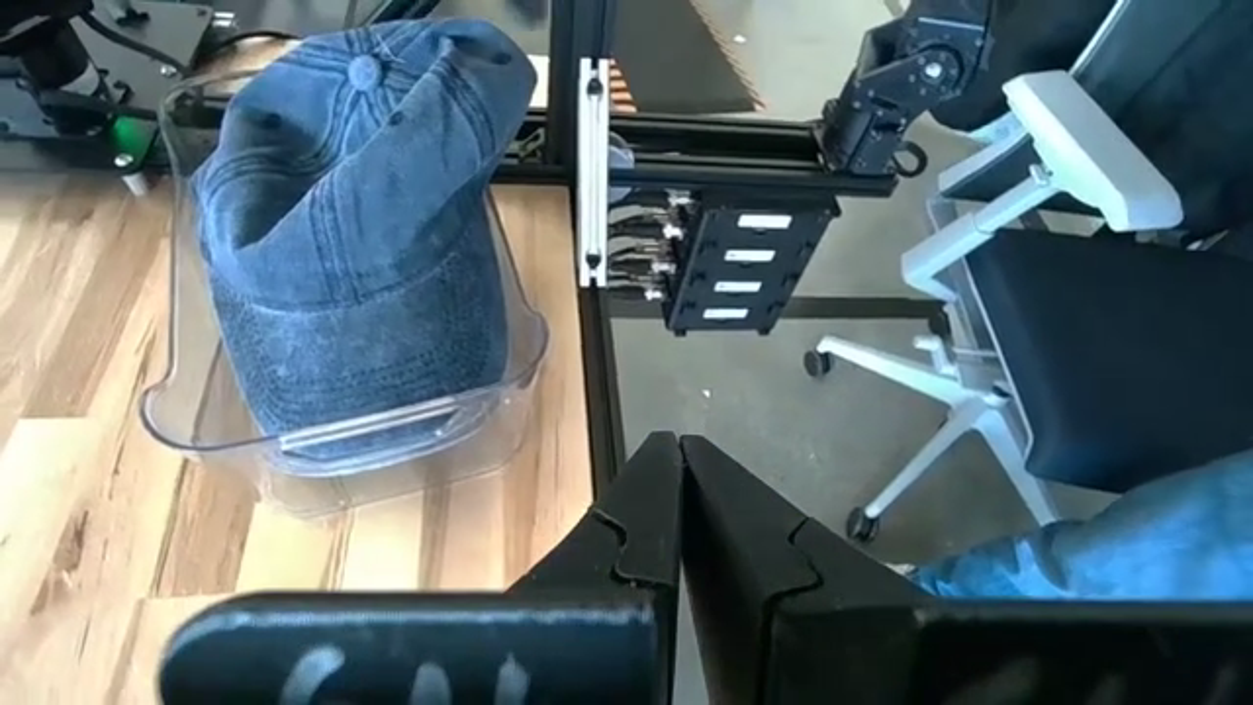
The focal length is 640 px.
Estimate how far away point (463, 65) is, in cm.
29.6
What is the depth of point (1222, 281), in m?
1.080
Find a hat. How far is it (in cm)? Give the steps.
Location: (341, 179)
Edge pixels: (204, 254), (486, 196)
Size in the image = √((486 − 204)² + (254 − 196)²) = 288 px
Actual size ≈ 12.9 cm
Depth = focal length × actual size / size in the image = 640 × 12.9 / 288 = 28.7 cm
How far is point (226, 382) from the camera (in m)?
0.376
